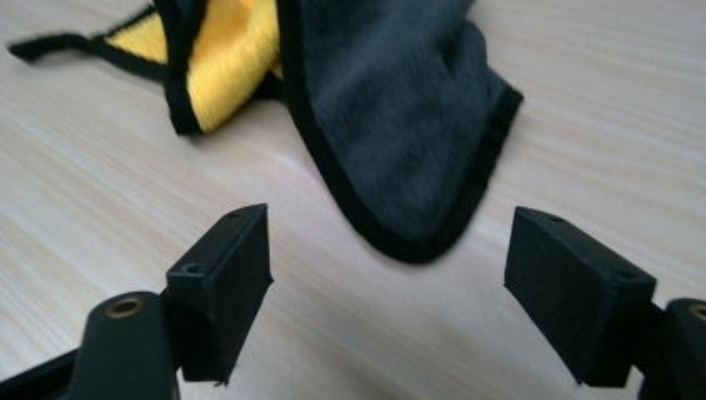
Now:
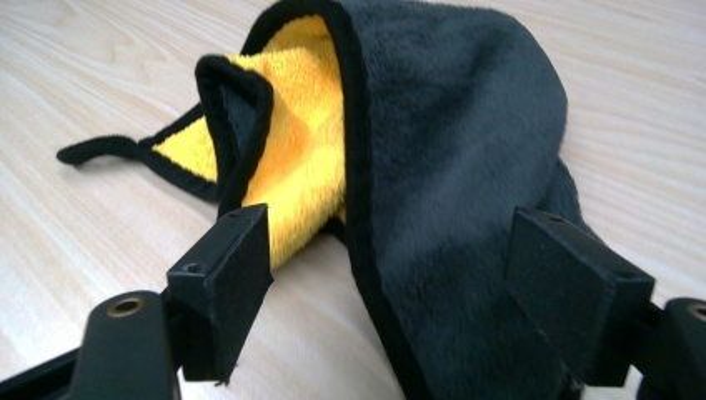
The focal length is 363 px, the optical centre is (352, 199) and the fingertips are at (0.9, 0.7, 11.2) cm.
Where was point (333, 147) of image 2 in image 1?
[266, 1]
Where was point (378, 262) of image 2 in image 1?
[312, 101]
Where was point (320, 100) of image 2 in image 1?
out of view
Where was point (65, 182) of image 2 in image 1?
[20, 76]
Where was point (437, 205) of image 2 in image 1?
[361, 57]
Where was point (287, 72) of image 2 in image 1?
out of view
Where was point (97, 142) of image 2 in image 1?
[48, 40]
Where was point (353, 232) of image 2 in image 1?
[289, 79]
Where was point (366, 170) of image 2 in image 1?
[296, 18]
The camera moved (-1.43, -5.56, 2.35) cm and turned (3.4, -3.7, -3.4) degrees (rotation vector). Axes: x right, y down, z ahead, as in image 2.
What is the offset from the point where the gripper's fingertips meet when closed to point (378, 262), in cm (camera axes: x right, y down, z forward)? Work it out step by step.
In image 1: (312, 101)
Lens distortion: small
Without the rotation = (312, 101) rotated by (-3.4, 3.7, 3.4) degrees = (341, 123)
Parallax in y = 123 - 262 = -139 px
Pixels from centre = 123 - 199 = -76 px
Depth = (focal length × move down - pixels from centre × move ahead) / parallax = (363 × (-5.56) - (-76) × 2.35) / (-139) = (-2018.28 - (-178.6)) / (-139) = -1839.68 / (-139) = 13.2 cm
Right of the camera = (x - centre x) × depth / focal length = (378 - 352) × 13.2 / 363 = 0.9 cm
Down from the camera = (y - centre y) × depth / focal length = (262 - 199) × 13.2 / 363 = 2.3 cm
Offset = (right, down, depth) - fingertips = (0.9, 2.3, 13.2) - (0.9, 0.7, 11.2) = (0.0, 1.6, 2.0) cm
If I closed now, would that point be between the fingertips? no
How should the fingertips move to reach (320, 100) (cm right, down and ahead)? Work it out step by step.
In image 1: out of view, so can't triangulate
Depth by eye ≈ 18.3 cm
Right of the camera = (x - centre x) × depth / focal length = (320 - 352) × 18.3 / 363 = -1.6 cm
Down from the camera = (y - centre y) × depth / focal length = (100 - 199) × 18.3 / 363 = -5.0 cm
Offset = (right, down, depth) - fingertips = (-1.6, -5.0, 18.3) - (0.9, 0.7, 11.2) = (-2.5, -5.7, 7.1) cm
If I closed now, would that point be between the fingertips? no
